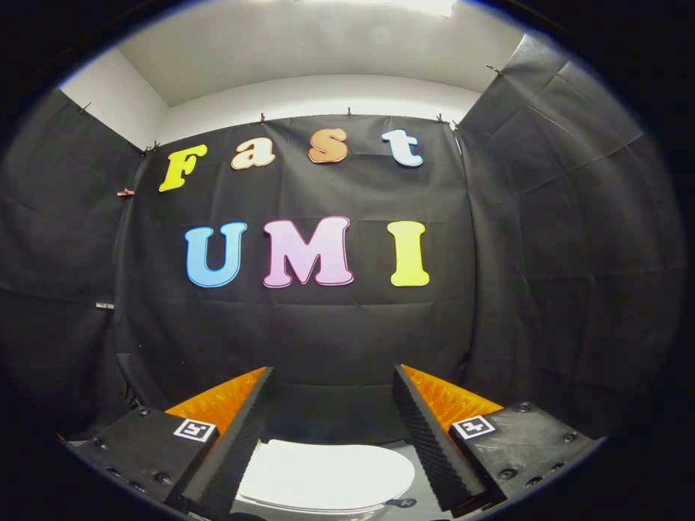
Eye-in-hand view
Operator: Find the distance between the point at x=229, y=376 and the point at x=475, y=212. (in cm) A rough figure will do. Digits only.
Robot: 139
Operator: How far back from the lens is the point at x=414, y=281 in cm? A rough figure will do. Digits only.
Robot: 93
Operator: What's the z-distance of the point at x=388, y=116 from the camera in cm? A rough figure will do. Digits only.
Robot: 115
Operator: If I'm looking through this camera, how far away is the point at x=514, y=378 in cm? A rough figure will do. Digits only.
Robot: 71
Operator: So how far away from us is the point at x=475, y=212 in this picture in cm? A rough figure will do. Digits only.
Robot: 104
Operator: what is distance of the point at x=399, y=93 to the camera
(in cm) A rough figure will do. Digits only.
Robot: 127
